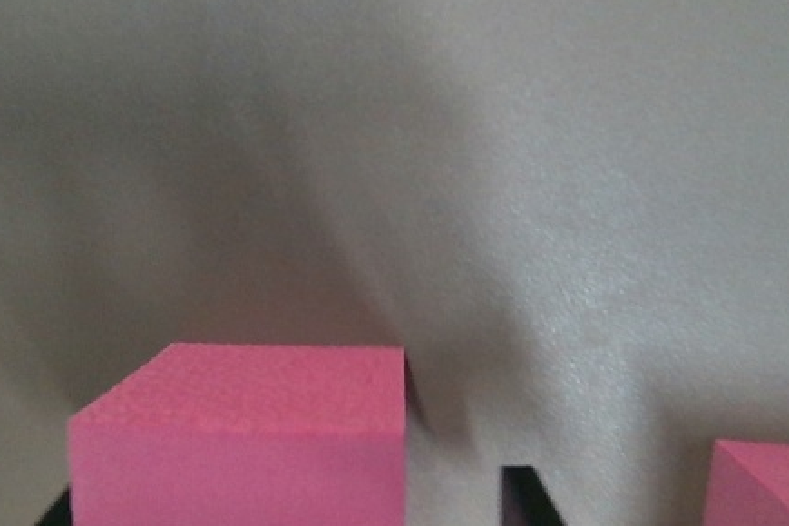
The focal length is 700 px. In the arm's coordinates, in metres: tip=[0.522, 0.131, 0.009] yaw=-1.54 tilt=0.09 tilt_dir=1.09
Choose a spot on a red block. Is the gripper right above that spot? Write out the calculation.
Red block: pixel (240, 506)
Spot straight below the gripper: (309, 481)
Gap right in the picture ≈ -0.006 m
Gap up in the picture ≈ 0.016 m (as if seen from straight overhead; perspective puts the point's pixel below the landing spot)
Picture right, in the arm's axes = (cos(yaw), sin(yaw)) = (cos(-1.54), sin(-1.54)) = (0.031, -1.000)
Picture up, in the arm's axes = (-sin(yaw), cos(yaw)) = (1.000, 0.031)
Move = gap right × picture right + gap up × picture up = -0.006 × (0.031, -1.000) + 0.016 × (1.000, 0.031) = (0.016, 0.006) m
Target = tip + move = (0.522, 0.131) + (0.016, 0.006) = (0.538, 0.137) m
Length of the move = √(0.016² + 0.006²) = 0.017 m
Lined up (within 0.02 m)? 0.017 < 0.02, so yes
